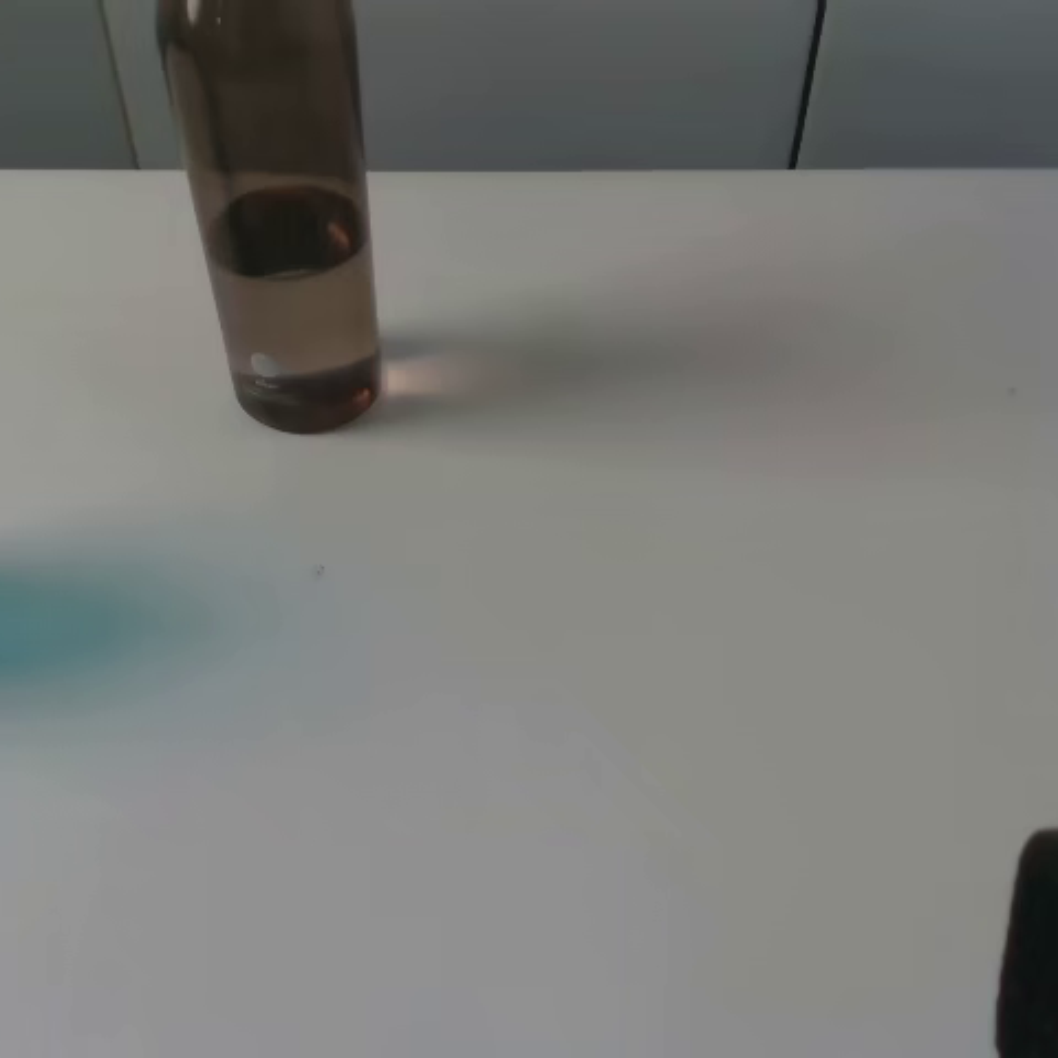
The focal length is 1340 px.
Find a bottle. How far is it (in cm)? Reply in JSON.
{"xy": [261, 71], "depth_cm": 43.8}
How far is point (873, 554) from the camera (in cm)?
50.3
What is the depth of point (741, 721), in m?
0.45
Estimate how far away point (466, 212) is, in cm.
64.8
